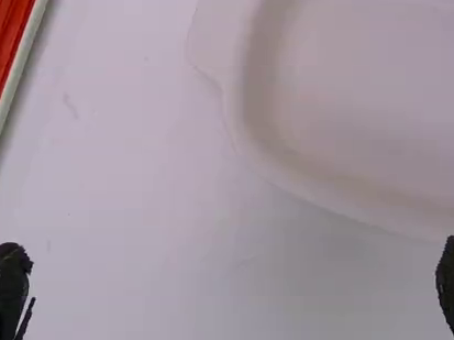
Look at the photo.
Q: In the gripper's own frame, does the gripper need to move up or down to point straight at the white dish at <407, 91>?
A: down
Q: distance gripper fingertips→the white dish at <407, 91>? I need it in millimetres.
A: 170 mm
